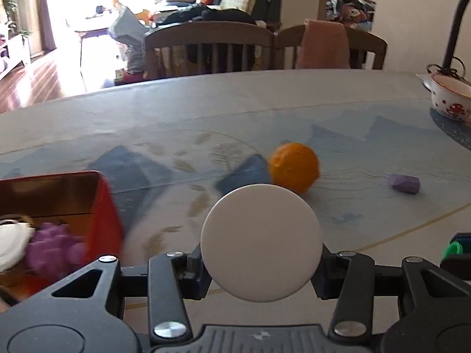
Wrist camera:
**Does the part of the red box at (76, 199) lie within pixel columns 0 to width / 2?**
Yes.

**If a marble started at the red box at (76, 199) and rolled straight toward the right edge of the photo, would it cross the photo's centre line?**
Yes.

